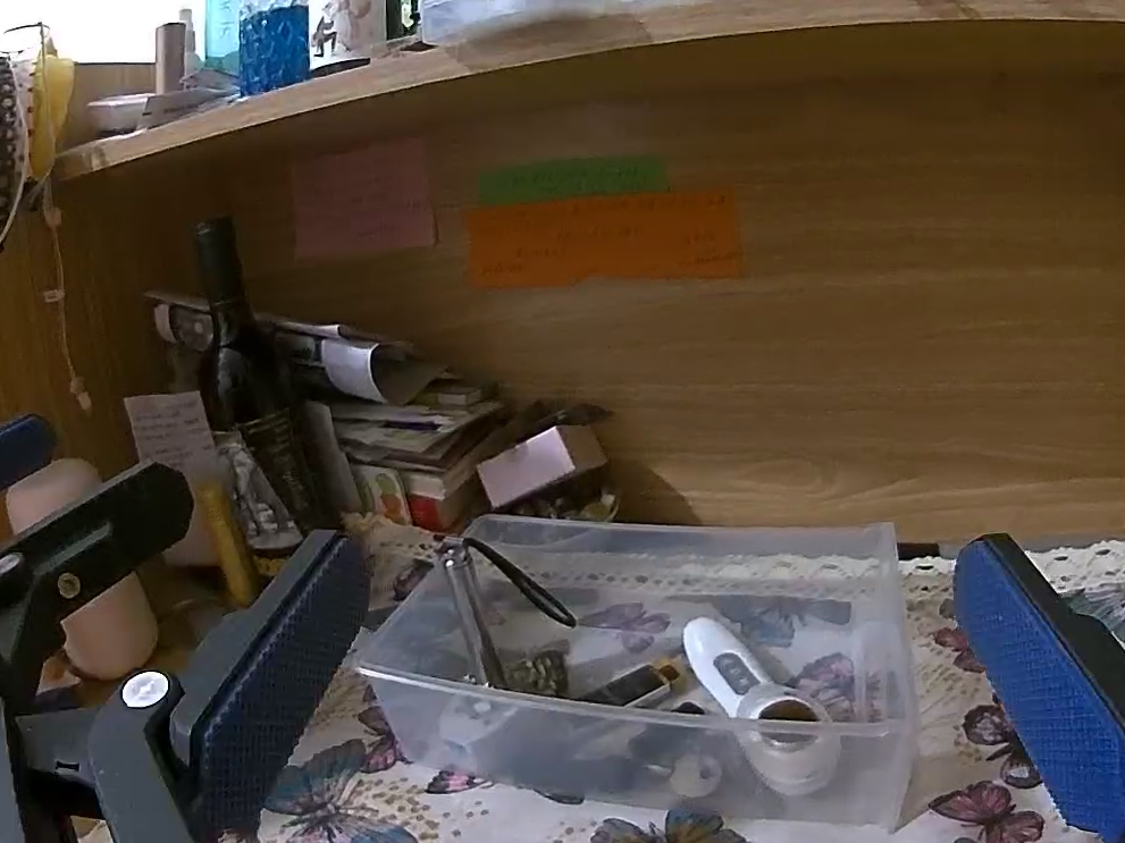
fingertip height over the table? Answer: 0.217 m
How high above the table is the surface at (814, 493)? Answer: 0.018 m
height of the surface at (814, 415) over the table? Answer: 0.081 m
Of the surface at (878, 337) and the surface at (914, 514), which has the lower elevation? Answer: the surface at (914, 514)
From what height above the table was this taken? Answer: 0.292 m
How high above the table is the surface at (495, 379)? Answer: 0.107 m
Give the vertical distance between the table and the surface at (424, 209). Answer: 0.248 m
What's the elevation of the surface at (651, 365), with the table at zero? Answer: 0.119 m
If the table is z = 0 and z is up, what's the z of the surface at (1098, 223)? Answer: 0.221 m
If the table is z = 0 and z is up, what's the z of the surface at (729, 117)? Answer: 0.295 m
